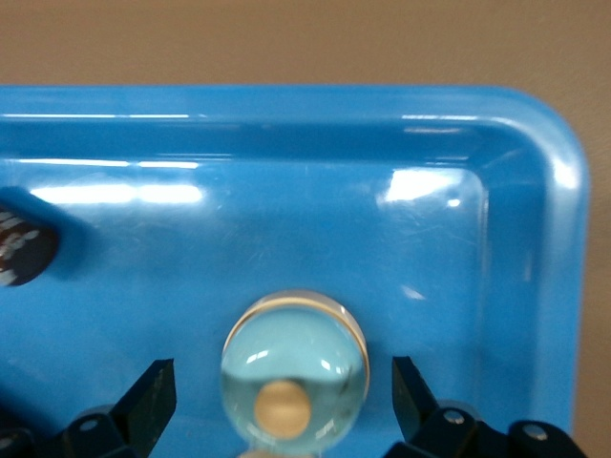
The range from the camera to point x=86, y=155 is 17.1 centimetres.
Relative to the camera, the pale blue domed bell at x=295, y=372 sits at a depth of 13.1 centimetres.
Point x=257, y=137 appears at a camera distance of 14.5 centimetres.
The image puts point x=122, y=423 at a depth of 11.2 centimetres.
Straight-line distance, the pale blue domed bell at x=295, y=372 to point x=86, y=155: 13.7 centimetres.
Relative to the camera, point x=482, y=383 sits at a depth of 15.9 centimetres.
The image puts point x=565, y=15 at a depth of 15.5 centimetres.
